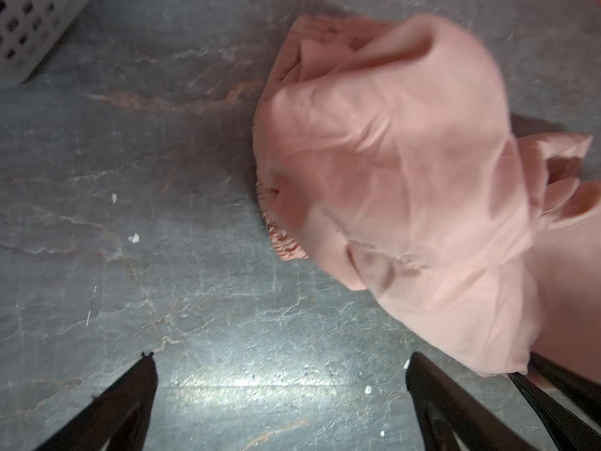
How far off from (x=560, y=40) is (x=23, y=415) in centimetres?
65.2

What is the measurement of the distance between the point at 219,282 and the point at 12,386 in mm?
138

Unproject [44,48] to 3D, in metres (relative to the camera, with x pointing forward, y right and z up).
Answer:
(0.146, -0.160, 0.104)

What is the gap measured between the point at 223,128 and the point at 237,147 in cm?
1.7

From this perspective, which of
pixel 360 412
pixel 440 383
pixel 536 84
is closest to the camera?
pixel 440 383

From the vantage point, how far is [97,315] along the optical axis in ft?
0.538

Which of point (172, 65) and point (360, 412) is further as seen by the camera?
point (360, 412)

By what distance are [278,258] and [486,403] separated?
290 millimetres

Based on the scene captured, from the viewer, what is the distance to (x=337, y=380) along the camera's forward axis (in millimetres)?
231

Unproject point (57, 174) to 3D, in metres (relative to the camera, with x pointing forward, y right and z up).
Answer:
(0.156, -0.161, 0.032)

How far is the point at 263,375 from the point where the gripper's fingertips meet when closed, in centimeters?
13.1

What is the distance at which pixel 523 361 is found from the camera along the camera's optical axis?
237 millimetres

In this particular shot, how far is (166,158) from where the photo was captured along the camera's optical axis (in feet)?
0.592

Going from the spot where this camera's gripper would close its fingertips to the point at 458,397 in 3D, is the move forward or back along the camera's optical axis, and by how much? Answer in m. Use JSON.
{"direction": "back", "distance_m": 0.019}

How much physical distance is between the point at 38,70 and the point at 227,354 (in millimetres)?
225

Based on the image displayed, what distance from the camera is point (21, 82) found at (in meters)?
0.143

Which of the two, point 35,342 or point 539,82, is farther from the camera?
point 539,82

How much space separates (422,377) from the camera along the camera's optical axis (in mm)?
88

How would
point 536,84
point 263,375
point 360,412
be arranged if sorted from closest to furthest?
point 263,375 < point 360,412 < point 536,84

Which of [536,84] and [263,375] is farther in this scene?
[536,84]

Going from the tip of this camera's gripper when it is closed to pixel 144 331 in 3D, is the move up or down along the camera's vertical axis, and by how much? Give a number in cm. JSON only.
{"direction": "down", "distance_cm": 2.1}

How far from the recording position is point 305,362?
0.722 feet

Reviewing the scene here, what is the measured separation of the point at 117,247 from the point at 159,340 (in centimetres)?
7.0

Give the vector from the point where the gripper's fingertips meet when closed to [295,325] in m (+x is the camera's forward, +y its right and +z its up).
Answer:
(0.123, 0.003, -0.029)

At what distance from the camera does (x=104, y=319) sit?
16.5 cm

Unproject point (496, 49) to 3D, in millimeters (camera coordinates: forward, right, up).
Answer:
(312, 228, 192)

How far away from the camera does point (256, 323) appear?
8.05 inches
